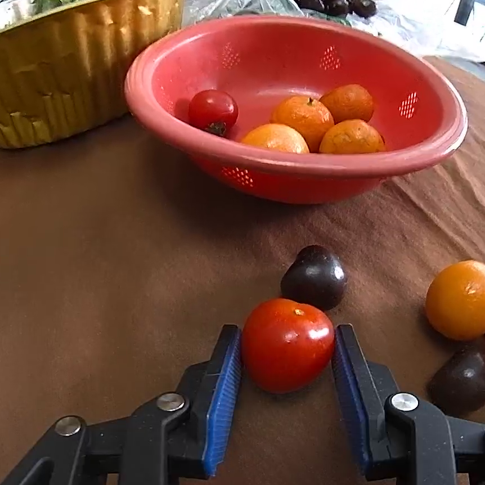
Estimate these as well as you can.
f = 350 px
Moving your eyes upward from the bottom of the picture, which do you hit first: the dark plum at (314, 276) or the red tomato at (287, 352)?
1. the dark plum
2. the red tomato

2.

If the image were cropped to keep only x >= width / 2, would the part of the red strainer bowl at (444, 135) be cut out?
1. no
2. yes

1.

